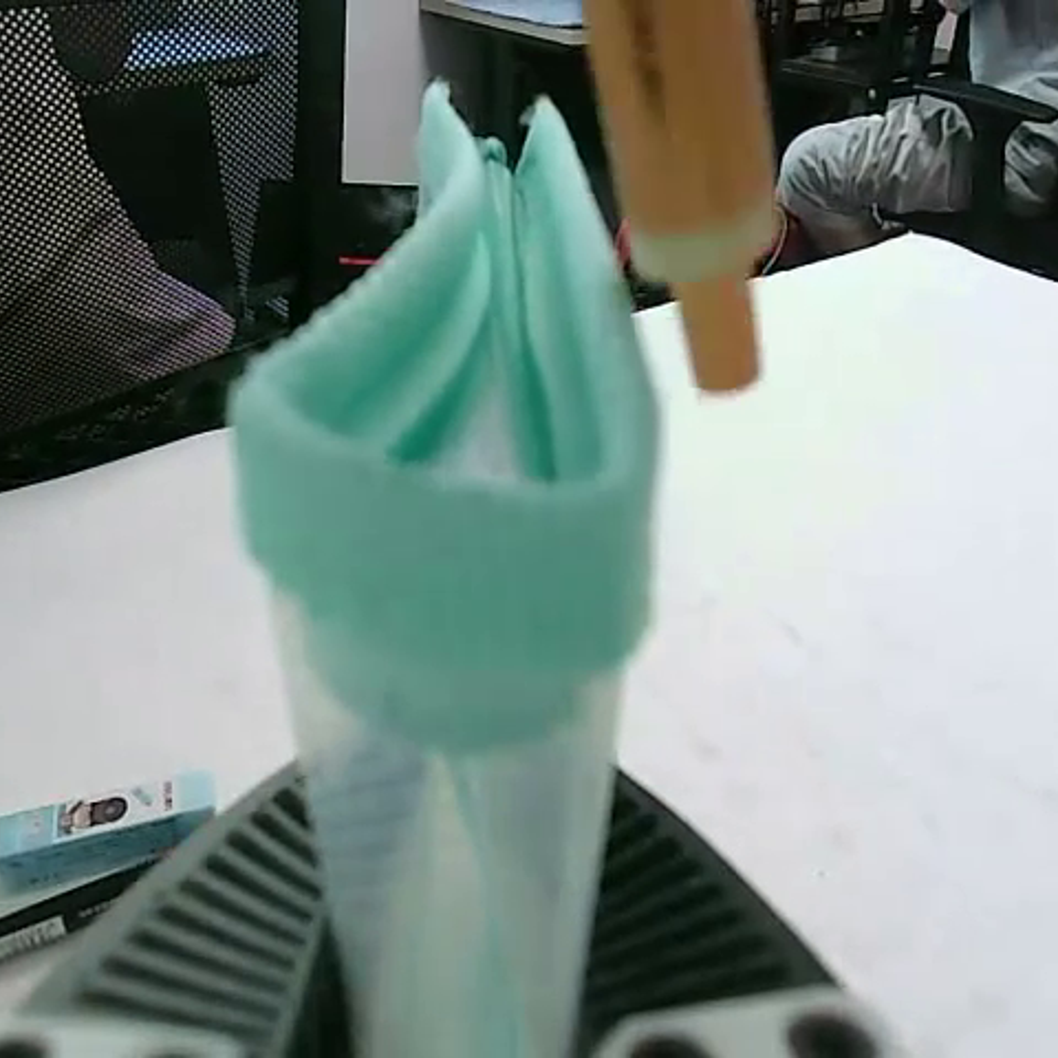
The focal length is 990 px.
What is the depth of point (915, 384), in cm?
53.1
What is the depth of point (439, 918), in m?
0.087
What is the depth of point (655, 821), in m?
0.106
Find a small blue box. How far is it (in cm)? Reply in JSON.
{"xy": [120, 827], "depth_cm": 28.4}
